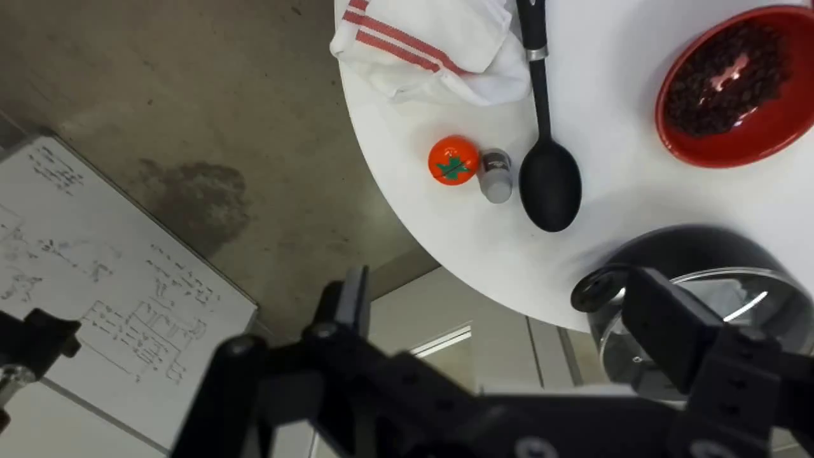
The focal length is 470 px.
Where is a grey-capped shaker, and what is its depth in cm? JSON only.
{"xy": [495, 177], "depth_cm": 52.2}
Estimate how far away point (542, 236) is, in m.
0.648
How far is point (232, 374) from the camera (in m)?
0.098
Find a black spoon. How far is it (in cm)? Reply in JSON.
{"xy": [551, 184], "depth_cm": 54.4}
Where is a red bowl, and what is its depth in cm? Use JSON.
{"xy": [785, 112], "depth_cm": 48.7}
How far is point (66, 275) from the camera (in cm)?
128.7
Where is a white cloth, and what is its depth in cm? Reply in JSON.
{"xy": [438, 44], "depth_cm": 47.9}
